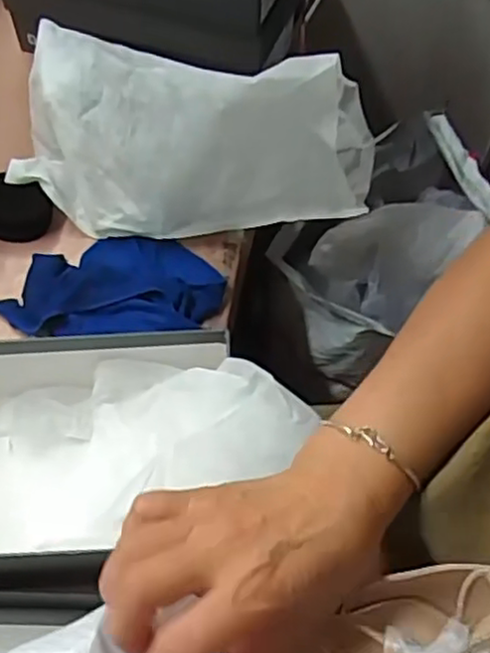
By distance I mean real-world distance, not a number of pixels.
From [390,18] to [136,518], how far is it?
0.948 metres

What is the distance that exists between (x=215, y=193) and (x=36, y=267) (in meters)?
0.180

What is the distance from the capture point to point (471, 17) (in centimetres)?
109.0

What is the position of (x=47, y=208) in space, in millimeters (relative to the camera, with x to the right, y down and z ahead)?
(-187, -111, 641)

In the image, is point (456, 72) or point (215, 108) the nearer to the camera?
point (215, 108)

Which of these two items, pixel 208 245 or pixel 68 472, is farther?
pixel 208 245

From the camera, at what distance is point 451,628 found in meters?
0.314

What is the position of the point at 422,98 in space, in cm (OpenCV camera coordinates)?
(29.3, -38.0, 118.5)

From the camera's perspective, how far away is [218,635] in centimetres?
28.2

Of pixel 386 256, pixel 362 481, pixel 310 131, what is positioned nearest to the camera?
pixel 362 481

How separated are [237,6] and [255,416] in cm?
40.2

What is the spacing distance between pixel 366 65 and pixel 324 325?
566 mm

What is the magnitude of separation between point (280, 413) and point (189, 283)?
0.703 feet

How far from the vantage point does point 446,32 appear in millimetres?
1100

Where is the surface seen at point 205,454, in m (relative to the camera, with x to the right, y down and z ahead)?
(-0.025, 0.078, 0.422)

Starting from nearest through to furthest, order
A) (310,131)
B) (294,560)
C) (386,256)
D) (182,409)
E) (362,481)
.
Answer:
1. (294,560)
2. (362,481)
3. (182,409)
4. (310,131)
5. (386,256)

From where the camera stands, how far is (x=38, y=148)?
2.241ft

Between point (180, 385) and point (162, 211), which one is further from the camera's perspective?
point (162, 211)

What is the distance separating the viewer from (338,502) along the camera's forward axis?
327 millimetres

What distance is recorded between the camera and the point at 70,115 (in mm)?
632

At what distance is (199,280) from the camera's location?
615mm

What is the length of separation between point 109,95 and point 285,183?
0.594ft

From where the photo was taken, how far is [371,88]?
45.16 inches
